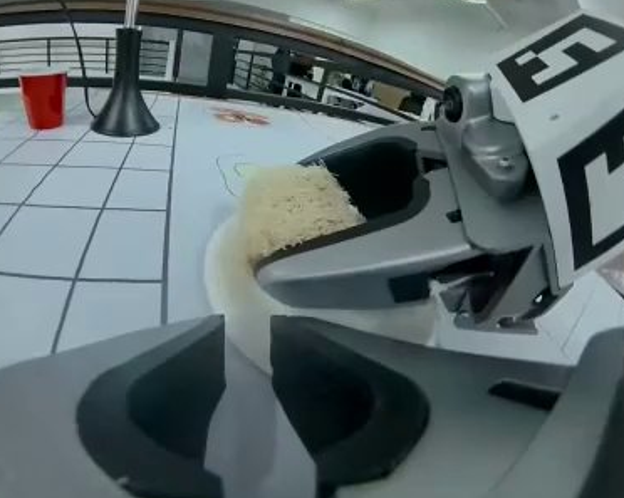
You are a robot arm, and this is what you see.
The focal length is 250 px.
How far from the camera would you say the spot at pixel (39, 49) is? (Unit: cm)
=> 202.4cm
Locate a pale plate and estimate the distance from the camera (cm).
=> (228, 280), 14.3cm
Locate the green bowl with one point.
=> not in this picture
